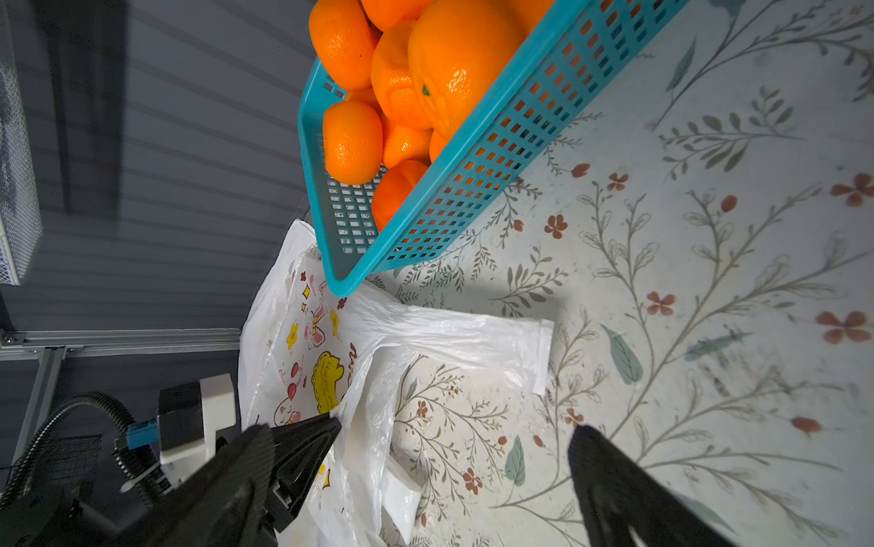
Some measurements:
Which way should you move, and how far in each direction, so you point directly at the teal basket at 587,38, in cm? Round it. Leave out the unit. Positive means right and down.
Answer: [+8, -12]
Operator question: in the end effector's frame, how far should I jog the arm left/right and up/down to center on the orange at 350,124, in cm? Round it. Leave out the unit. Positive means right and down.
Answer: [-7, -7]
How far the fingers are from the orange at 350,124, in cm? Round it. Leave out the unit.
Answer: 26
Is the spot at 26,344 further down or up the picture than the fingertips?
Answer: up
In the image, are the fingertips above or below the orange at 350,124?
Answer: below
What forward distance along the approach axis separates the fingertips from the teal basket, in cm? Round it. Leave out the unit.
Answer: 13
